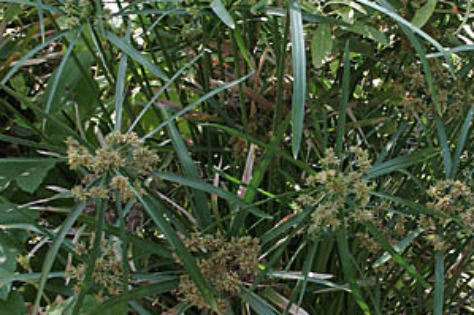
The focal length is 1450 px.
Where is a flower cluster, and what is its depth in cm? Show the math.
Location: (111, 165)
Opposite edges: (72, 189), (156, 154)
Span in pixels = √((156 − 72)² + (189 − 154)²) = 91 px
True span ≈ 8.9 cm
Depth = focal length × true span ÷ span in pixels = 1450 × 8.9 ÷ 91 = 141.8 cm
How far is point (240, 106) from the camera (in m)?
1.753
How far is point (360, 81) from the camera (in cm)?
180.9
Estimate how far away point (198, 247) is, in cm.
153.0
